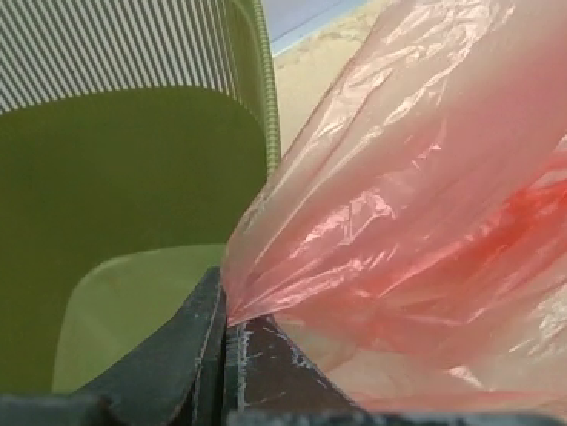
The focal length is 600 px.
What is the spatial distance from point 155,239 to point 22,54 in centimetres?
22.0

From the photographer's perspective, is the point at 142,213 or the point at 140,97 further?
the point at 142,213

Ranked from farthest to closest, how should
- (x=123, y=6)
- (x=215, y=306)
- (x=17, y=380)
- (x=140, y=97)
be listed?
(x=17, y=380)
(x=140, y=97)
(x=123, y=6)
(x=215, y=306)

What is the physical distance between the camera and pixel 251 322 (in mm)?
106

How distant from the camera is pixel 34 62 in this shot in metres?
0.364

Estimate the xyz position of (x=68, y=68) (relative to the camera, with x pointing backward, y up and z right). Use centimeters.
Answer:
(-37.1, 9.2, -13.6)

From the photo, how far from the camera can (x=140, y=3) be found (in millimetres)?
331

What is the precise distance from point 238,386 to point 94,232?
0.458 meters

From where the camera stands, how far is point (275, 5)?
26.29 inches

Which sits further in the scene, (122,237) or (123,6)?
(122,237)

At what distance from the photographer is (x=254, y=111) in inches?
13.88

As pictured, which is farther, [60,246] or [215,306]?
[60,246]

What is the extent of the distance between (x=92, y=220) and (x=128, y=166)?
0.075 m

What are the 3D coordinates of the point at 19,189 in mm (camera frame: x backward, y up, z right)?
(-429, 17, -192)

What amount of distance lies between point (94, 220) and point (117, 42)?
0.188 metres

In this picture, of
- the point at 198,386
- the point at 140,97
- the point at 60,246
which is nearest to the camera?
the point at 198,386

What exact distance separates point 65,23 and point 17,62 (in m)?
0.044

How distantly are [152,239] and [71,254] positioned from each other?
0.071 metres

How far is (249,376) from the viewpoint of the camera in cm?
8.3

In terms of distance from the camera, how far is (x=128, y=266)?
1.786 feet

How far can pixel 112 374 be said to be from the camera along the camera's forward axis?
0.083 metres

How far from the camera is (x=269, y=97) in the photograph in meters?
0.229

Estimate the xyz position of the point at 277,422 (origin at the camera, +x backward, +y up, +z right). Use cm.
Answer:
(-3.4, -1.2, 0.0)
